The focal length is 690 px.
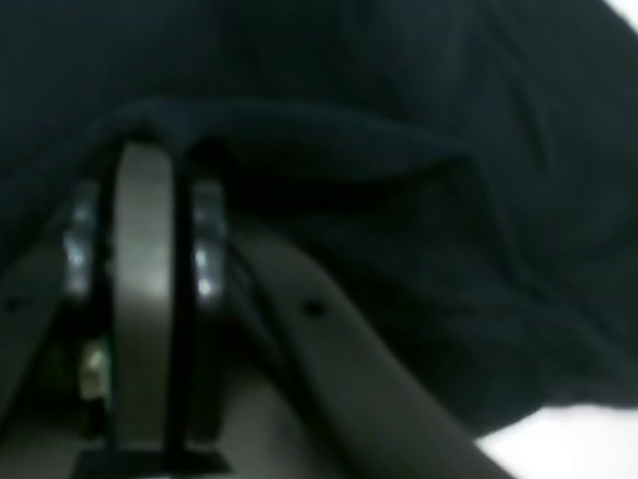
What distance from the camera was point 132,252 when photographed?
90mm

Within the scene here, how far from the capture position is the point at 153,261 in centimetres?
9.0

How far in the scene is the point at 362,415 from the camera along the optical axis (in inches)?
2.73

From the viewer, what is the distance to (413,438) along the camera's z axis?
0.223ft
